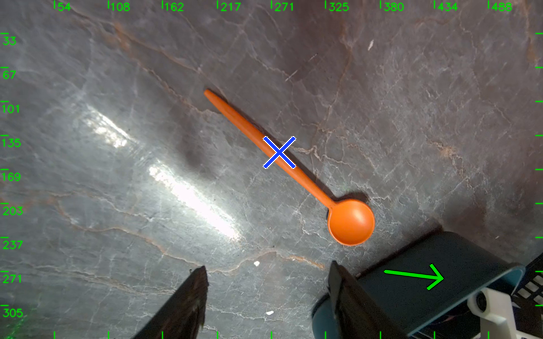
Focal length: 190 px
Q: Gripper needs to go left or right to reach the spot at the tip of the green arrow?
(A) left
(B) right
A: (B)
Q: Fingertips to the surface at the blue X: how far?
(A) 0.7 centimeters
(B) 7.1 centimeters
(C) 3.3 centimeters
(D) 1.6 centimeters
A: (B)
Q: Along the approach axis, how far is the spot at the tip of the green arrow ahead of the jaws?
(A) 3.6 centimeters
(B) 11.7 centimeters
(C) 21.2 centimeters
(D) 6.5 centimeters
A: (D)
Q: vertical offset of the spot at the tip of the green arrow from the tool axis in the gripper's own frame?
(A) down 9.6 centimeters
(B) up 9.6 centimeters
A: (A)
